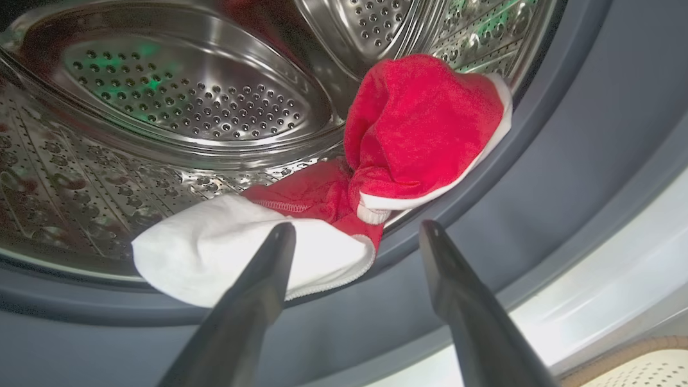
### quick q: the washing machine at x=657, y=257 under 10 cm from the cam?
no

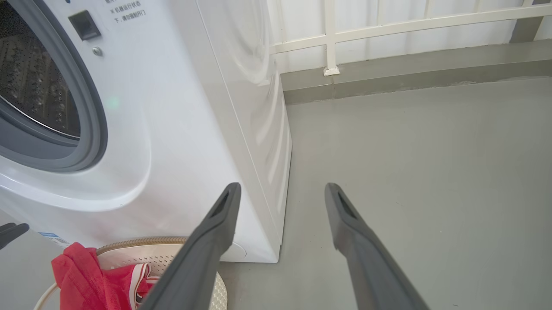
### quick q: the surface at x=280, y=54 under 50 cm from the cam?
no

